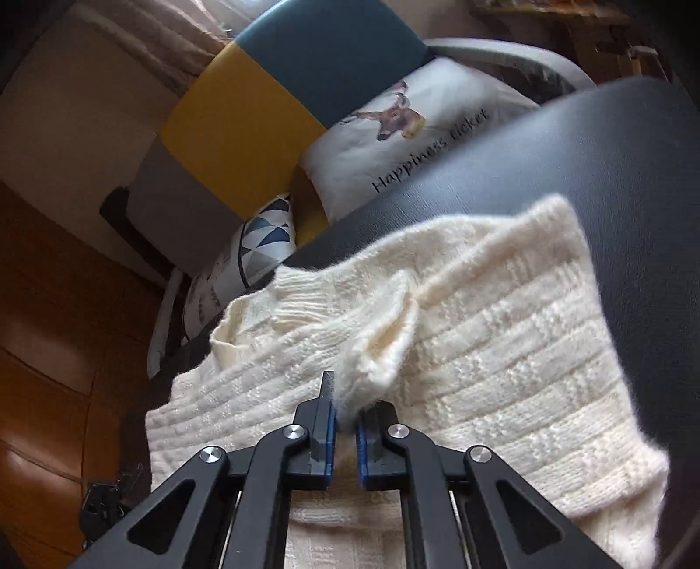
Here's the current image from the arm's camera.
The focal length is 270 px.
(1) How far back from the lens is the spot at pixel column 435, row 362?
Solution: About 123 millimetres.
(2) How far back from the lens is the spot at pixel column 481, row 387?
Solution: About 106 millimetres.
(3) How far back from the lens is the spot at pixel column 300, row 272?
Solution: About 218 millimetres.
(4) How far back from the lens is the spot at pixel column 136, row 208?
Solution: About 727 millimetres.
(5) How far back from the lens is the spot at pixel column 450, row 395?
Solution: About 113 millimetres.
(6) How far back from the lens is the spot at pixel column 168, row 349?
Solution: About 741 millimetres.
